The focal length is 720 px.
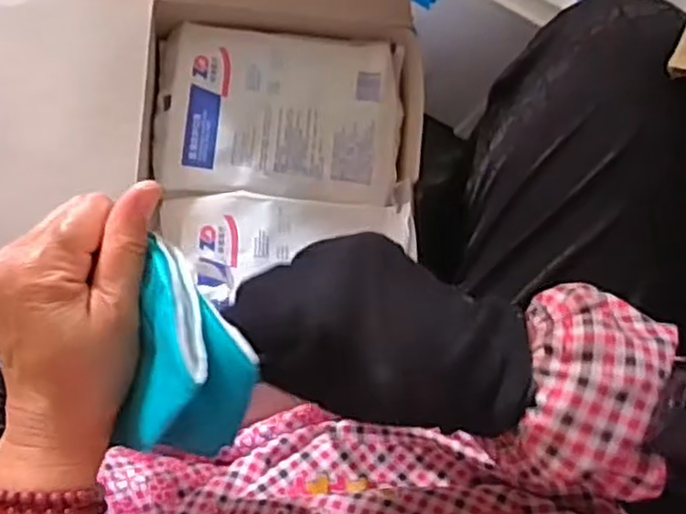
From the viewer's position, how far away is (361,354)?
11.73 inches

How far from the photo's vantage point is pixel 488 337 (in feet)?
1.043

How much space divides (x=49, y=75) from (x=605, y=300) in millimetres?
375

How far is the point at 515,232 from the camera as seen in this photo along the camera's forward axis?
0.473 meters

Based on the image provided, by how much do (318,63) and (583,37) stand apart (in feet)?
0.628

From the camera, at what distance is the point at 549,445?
304 millimetres

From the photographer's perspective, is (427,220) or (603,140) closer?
(603,140)

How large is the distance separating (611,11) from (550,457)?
28.3 cm

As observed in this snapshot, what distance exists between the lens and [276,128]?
0.539 metres

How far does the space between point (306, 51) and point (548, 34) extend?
17.5 cm

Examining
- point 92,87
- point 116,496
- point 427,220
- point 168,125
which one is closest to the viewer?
point 116,496

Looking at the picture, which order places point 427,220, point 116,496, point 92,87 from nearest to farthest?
point 116,496 → point 92,87 → point 427,220

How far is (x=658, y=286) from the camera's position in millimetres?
443

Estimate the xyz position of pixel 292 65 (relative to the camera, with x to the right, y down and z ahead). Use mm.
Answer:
(-38, -144, 548)

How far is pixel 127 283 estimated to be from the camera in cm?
31.9

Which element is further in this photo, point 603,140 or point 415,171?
point 415,171

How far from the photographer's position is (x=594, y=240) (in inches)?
17.55

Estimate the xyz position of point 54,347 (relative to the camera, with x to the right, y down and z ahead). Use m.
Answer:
(-0.123, 0.038, 0.302)

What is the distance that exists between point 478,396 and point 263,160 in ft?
0.940

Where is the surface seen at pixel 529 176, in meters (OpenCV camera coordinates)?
(0.118, -0.051, 0.469)

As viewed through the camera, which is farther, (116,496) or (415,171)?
(415,171)

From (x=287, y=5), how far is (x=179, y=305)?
11.90 inches

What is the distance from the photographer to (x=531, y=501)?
0.387m
